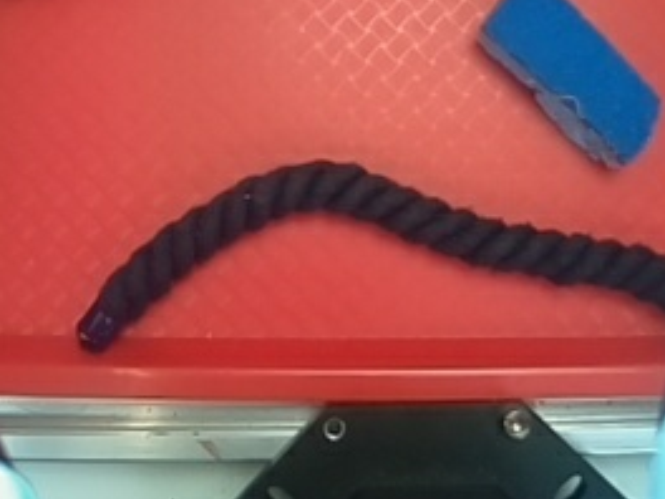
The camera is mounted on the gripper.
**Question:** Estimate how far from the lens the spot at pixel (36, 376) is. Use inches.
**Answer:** 11.2

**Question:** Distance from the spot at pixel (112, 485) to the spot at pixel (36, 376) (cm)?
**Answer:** 4.7

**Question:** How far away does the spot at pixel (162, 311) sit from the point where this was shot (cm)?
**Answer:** 29.3

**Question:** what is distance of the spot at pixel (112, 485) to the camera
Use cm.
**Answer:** 30.0

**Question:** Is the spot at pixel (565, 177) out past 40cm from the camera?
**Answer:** no

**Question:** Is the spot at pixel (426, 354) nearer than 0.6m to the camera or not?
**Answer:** yes

